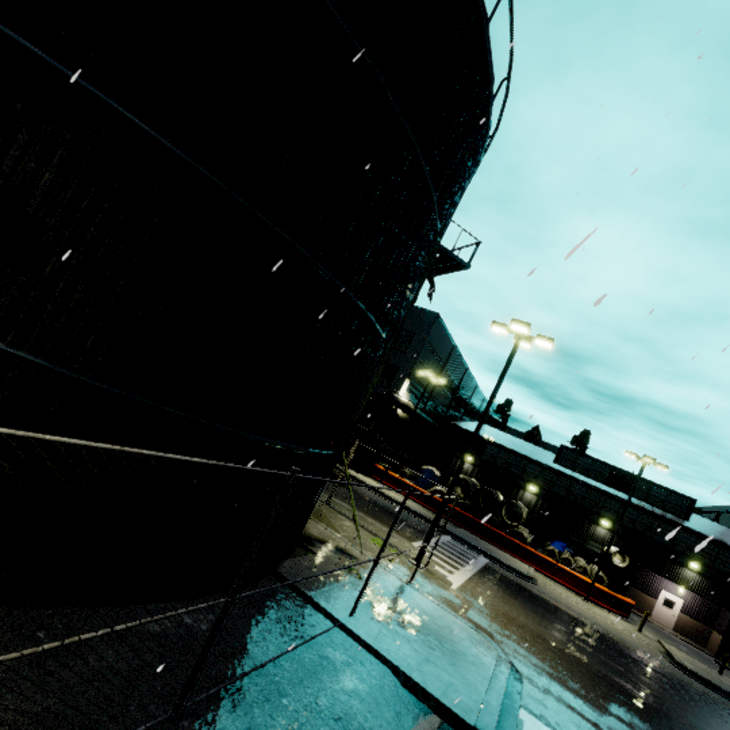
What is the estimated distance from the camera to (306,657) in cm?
722

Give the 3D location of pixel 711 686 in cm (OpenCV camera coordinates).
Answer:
(1671, 1558, 2164)

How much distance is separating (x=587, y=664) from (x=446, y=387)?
33988mm

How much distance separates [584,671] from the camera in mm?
14519

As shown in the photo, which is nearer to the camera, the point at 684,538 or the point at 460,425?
the point at 684,538

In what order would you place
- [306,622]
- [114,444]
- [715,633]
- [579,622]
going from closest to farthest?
[114,444] < [306,622] < [579,622] < [715,633]

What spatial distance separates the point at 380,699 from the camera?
725 cm

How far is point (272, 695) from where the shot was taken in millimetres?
5949

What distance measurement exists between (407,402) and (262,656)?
2953 centimetres

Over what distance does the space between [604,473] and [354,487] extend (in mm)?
25789

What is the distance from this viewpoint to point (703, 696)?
63.2ft

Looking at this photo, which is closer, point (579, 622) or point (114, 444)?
point (114, 444)

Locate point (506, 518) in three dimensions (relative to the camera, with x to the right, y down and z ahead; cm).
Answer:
(1265, 1392, 3960)

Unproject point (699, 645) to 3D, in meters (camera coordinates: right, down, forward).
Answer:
(25.24, 21.32, 33.89)

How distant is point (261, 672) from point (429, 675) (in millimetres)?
3834

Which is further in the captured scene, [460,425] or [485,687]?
[460,425]

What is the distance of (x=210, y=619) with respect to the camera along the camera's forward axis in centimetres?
689

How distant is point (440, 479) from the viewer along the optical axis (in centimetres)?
4284

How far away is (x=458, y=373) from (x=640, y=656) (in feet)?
105

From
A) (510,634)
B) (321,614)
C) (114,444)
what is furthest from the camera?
(510,634)

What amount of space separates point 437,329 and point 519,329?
22.3m

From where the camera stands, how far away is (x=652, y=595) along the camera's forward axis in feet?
118

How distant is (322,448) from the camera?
975 cm
